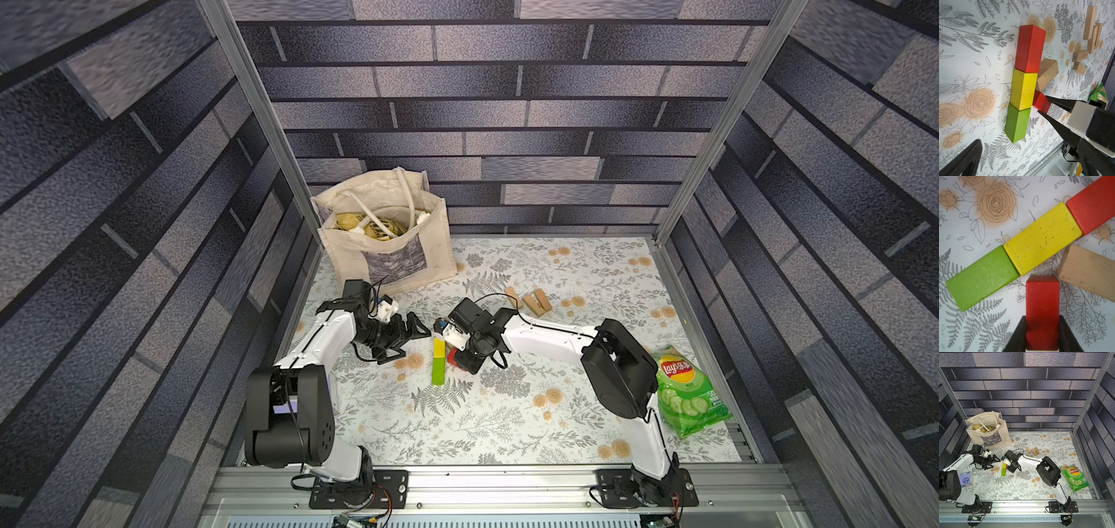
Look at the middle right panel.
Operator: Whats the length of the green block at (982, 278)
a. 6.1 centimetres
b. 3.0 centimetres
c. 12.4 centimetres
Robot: a. 6.1 centimetres
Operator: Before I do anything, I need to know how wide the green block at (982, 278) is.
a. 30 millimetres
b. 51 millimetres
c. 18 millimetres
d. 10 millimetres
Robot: a. 30 millimetres
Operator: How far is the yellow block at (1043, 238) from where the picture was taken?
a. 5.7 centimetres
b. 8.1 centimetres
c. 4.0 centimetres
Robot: b. 8.1 centimetres
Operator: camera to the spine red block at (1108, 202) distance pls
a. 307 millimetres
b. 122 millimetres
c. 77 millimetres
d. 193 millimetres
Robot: c. 77 millimetres
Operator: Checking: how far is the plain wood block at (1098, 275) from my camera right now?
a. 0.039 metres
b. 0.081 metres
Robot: b. 0.081 metres
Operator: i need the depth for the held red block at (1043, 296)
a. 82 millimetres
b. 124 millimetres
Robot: a. 82 millimetres
